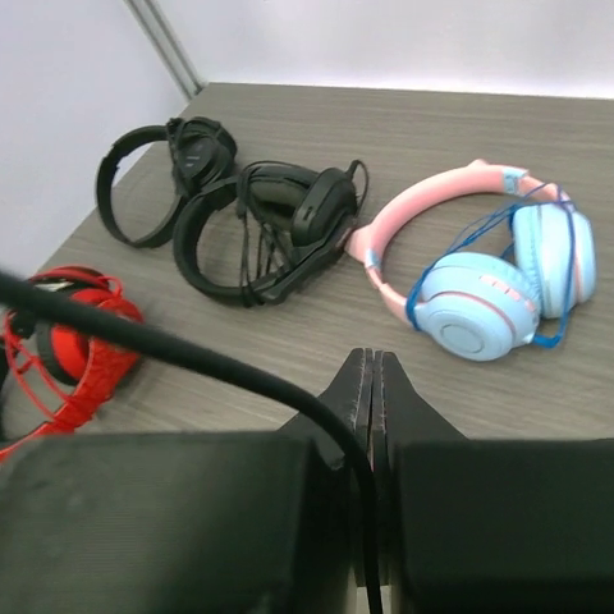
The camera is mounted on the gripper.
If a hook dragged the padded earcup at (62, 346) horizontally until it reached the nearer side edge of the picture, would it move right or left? left
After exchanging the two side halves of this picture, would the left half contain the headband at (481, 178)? yes
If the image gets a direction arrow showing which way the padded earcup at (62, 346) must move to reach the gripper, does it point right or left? right
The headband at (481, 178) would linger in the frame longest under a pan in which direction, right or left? right
